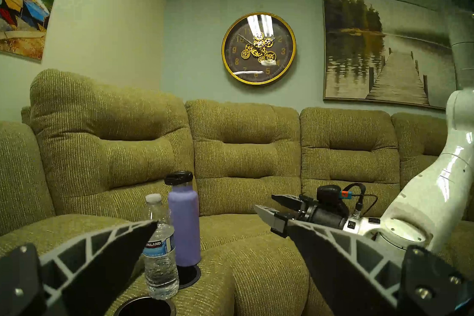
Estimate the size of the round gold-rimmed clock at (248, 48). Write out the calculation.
Real size ≈ 60.2 cm
Endpoints: (221, 48), (295, 48)
Size in pixels = 295 - 221 = 74 px
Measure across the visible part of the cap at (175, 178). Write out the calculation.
Real size ≈ 6.7 cm
Endpoints: (164, 181), (192, 174)
Size in pixels = sqrt((192 - 164)^2 + (181 - 174)^2) = 29 px
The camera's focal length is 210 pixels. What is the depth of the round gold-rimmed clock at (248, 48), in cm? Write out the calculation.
Distance = focal length * real size / size in pixels = 210 * 60.2 / 74 = 170.8 cm
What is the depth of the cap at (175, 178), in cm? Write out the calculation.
Distance = focal length * real size / size in pixels = 210 * 6.7 / 29 = 48.5 cm
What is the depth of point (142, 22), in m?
1.57
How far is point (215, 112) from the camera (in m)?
1.20
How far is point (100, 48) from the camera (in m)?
1.22
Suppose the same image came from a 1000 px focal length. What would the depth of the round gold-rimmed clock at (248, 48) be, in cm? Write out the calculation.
Distance = focal length * real size / size in pixels = 1000 * 60.2 / 74 = 813.5 cm
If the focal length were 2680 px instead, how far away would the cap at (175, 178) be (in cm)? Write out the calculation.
Distance = focal length * real size / size in pixels = 2680 * 6.7 / 29 = 619.2 cm
